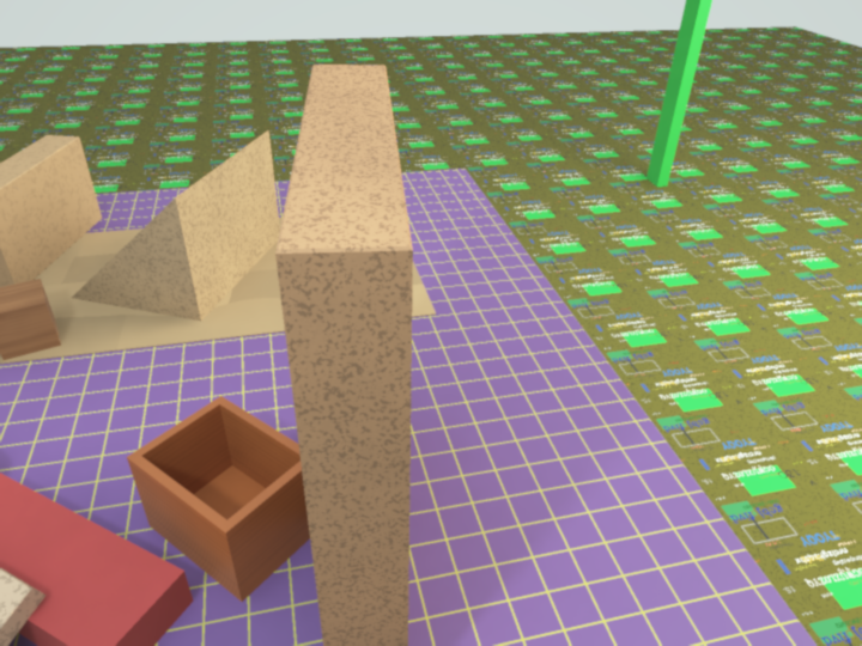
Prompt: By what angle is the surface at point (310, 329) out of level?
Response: about 90 degrees

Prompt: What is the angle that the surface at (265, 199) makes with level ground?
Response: about 90 degrees

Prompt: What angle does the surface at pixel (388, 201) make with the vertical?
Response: about 90 degrees

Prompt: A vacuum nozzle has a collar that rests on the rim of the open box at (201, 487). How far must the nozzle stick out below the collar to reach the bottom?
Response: about 4.9cm

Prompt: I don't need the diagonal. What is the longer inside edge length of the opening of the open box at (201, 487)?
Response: about 6.6cm

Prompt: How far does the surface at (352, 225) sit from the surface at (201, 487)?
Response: about 26.9cm

